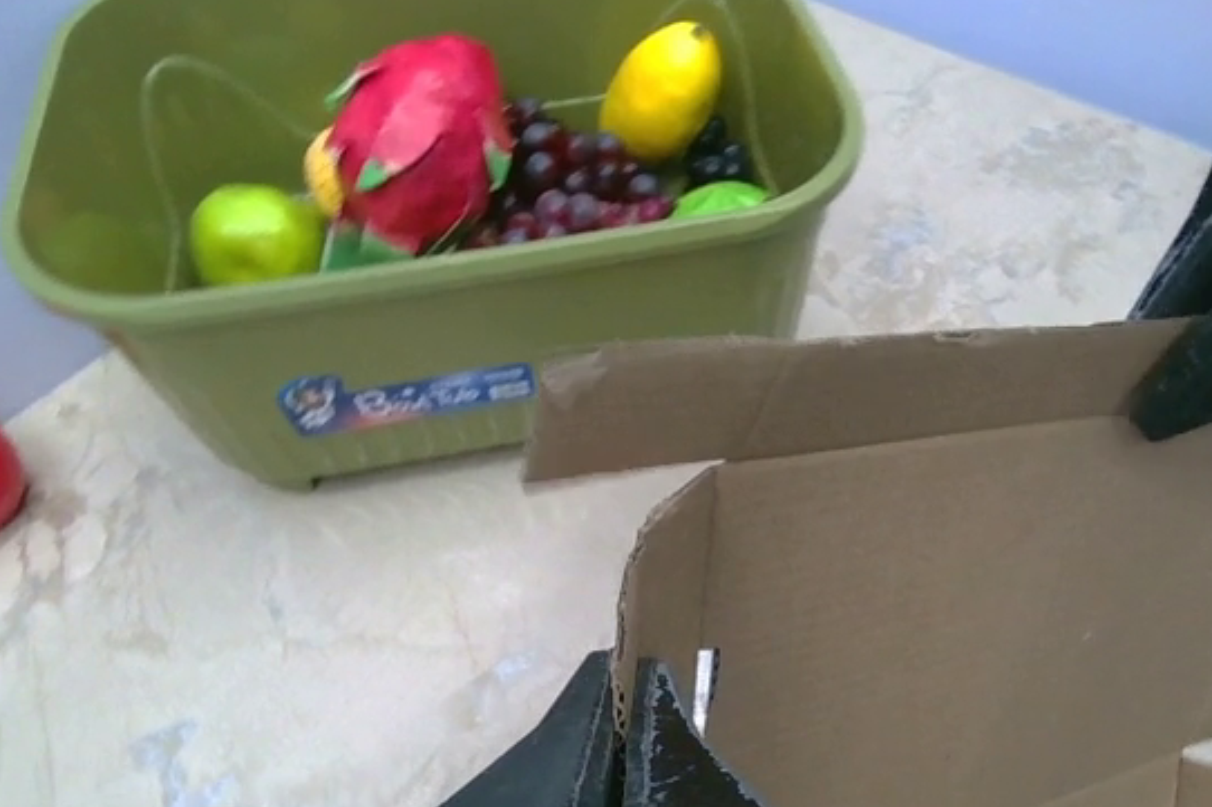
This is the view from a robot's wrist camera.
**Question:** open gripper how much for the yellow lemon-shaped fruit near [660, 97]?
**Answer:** 8.2 centimeters.

